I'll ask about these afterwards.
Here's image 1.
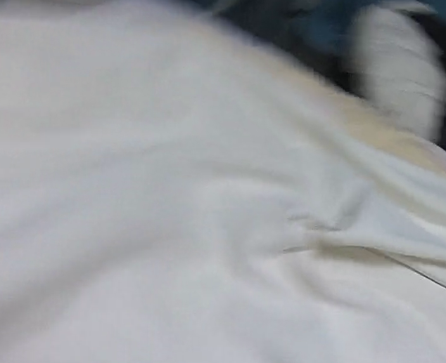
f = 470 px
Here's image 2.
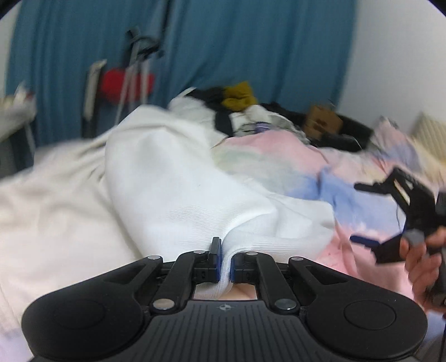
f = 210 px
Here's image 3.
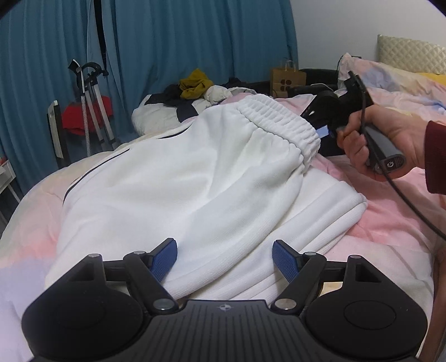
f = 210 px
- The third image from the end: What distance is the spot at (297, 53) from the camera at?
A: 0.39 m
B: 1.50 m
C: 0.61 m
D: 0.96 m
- B
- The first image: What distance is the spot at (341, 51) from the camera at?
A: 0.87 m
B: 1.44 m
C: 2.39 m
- B
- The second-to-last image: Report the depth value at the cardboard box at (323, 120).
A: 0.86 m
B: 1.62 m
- B
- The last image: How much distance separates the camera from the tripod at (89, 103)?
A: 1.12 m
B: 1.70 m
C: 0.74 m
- A
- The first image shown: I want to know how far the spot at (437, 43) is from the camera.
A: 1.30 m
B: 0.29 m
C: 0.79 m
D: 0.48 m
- A
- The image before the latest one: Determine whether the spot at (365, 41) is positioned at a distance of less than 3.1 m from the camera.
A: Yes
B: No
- A
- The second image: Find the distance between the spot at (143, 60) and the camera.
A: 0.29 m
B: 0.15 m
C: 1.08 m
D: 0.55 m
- C
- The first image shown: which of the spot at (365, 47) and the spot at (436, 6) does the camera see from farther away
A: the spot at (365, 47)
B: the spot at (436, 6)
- B
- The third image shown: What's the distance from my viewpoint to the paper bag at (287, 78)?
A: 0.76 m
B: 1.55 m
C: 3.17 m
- B
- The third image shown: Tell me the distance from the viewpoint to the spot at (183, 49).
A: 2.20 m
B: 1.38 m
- B
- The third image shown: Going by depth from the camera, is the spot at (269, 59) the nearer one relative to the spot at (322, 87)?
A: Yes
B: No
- B
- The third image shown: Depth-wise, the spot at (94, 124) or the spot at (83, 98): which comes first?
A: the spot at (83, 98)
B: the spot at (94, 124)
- A
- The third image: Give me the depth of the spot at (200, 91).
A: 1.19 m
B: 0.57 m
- A
